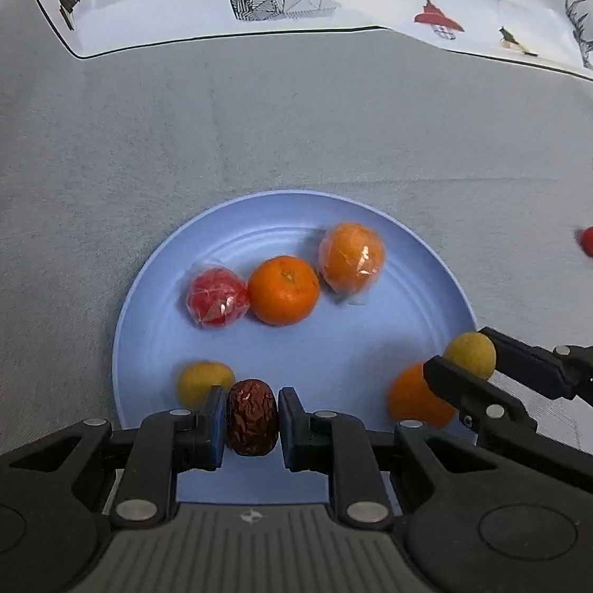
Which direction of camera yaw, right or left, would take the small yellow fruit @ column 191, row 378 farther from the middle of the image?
right

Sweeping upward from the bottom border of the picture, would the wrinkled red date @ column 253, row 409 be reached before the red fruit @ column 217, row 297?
yes

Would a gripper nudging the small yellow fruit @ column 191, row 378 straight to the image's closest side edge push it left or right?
left

